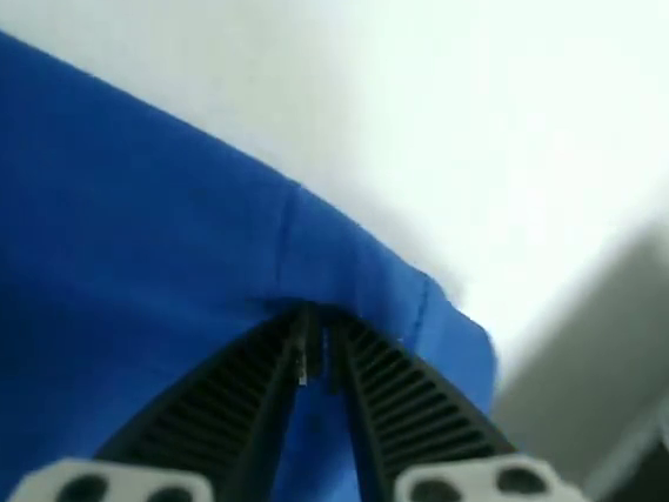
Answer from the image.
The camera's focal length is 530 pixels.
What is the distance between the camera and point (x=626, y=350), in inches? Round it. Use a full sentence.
The z-distance from the camera to point (x=626, y=350) is 6 inches.
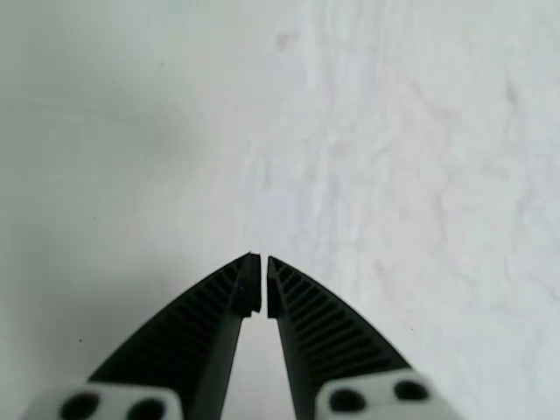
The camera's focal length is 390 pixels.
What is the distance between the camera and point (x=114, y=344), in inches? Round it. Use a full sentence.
The z-distance from the camera to point (x=114, y=344) is 9 inches.
